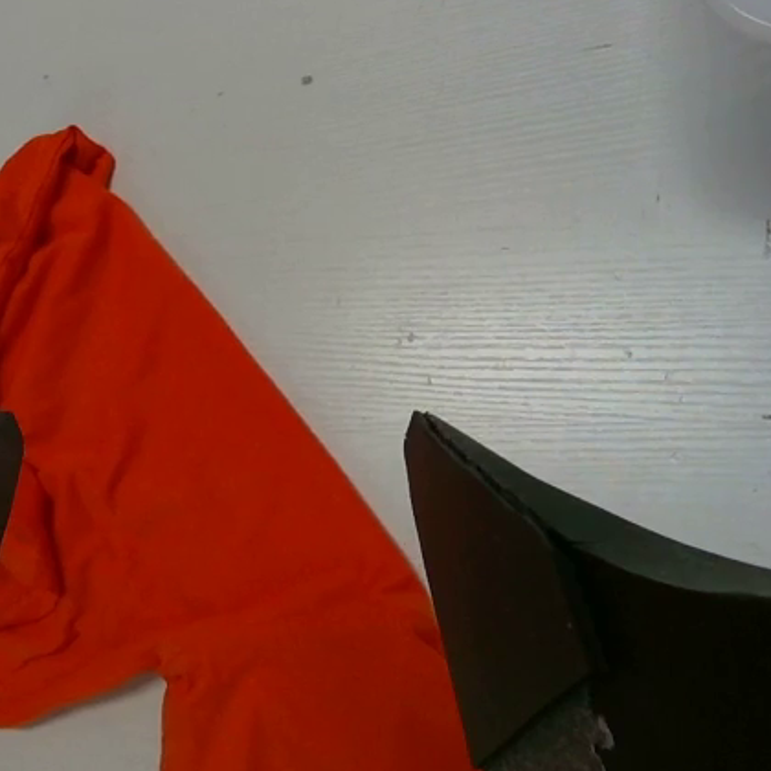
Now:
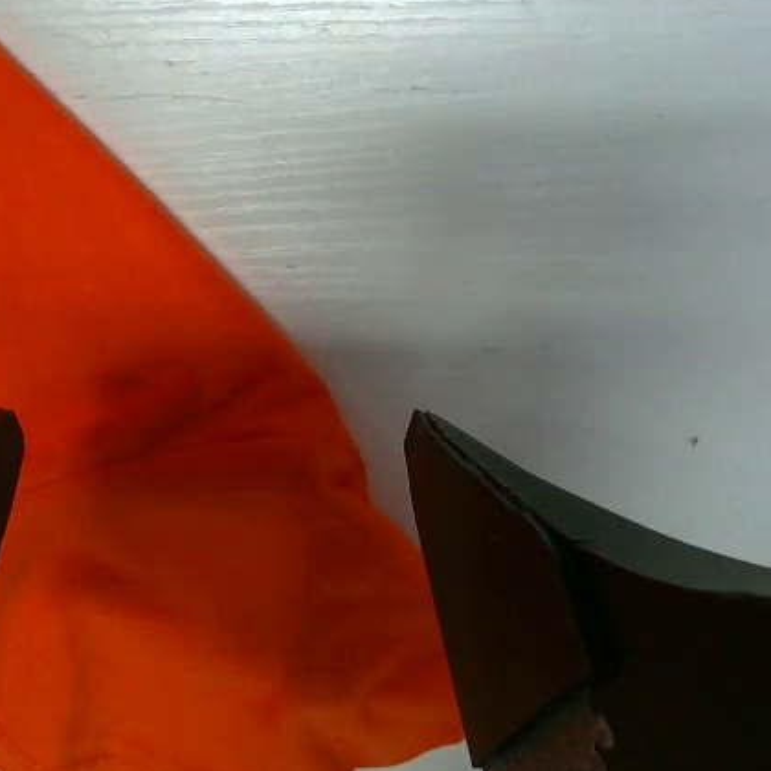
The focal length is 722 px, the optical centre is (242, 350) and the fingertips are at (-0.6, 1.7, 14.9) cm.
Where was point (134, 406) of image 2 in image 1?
[314, 582]
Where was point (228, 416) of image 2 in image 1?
[366, 593]
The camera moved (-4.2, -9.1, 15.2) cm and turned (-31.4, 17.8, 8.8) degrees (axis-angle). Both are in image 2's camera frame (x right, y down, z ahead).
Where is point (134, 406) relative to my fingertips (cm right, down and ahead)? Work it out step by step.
In image 1: (314, 582)
Lens distortion: small
Without the rotation = (314, 582) rotated by (31.4, -17.8, -8.8) degrees = (86, 178)
Parallax in y = 178 - 406 = -228 px
Pixels from centre = 178 - 350 = -172 px
Depth = (focal length * move down - pixels from centre * move ahead) / parallax = (722 * (-9.1) - (-172) * 15.2) / (-228) = (-6570.2 - (-2614.4)) / (-228) = -3955.8 / (-228) = 17.4 cm
Right of the camera = (x - centre x) * depth / focal length = (134 - 242) * 17.4 / 722 = -2.6 cm
Down from the camera = (y - centre y) * depth / focal length = (406 - 350) * 17.4 / 722 = 1.3 cm
From the fingertips = (right, down, depth) - fingertips = (-2.6, 1.3, 17.4) - (-0.6, 1.7, 14.9) = (-2.0, -0.4, 2.5) cm
If I closed now, would that point be between the fingertips? no
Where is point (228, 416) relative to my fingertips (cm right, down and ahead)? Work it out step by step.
In image 1: (366, 593)
Lens distortion: small
Without the rotation = (366, 593) rotated by (31.4, -17.8, -8.8) degrees = (139, 180)
Parallax in y = 180 - 416 = -236 px
Pixels from centre = 180 - 350 = -170 px
Depth = (focal length * move down - pixels from centre * move ahead) / parallax = (722 * (-9.1) - (-170) * 15.2) / (-236) = (-6570.2 - (-2584)) / (-236) = -3986.2 / (-236) = 16.9 cm
Right of the camera = (x - centre x) * depth / focal length = (228 - 242) * 16.9 / 722 = -0.3 cm
Down from the camera = (y - centre y) * depth / focal length = (416 - 350) * 16.9 / 722 = 1.5 cm
From the fingertips = (right, down, depth) - fingertips = (-0.3, 1.5, 16.9) - (-0.6, 1.7, 14.9) = (0.3, -0.2, 2.0) cm
If I closed now, would that point be between the fingertips? maybe
